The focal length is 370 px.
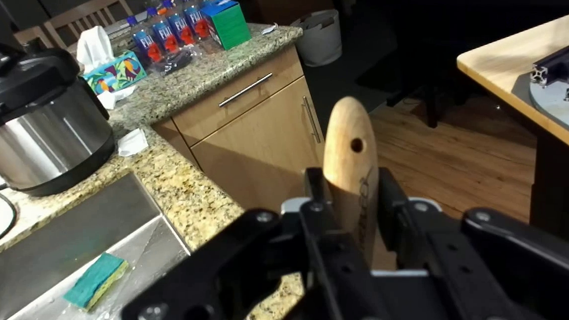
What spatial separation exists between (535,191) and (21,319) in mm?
1021

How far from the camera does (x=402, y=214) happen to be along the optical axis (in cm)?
13.5

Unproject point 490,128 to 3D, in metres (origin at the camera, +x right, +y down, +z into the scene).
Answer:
(0.994, -0.154, 1.762)

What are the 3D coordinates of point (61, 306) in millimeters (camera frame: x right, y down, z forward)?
(-447, 295, 734)

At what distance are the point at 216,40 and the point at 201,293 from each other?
125.9cm

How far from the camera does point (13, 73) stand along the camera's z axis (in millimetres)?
677

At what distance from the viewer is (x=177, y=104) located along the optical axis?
1.00 metres

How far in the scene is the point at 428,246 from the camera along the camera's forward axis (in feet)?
0.34

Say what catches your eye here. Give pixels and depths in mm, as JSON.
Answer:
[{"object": "sponge", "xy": [94, 281], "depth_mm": 730}]

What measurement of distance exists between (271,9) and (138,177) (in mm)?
2418

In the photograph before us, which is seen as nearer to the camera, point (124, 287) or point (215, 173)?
point (124, 287)

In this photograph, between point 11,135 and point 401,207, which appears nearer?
point 401,207

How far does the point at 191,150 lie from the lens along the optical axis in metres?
1.09

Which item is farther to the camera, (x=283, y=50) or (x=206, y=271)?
(x=283, y=50)

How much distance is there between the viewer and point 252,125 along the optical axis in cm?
118.6

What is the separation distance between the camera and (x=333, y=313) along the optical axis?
2.87 inches

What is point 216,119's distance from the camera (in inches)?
43.46

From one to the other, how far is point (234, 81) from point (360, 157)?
98.7cm
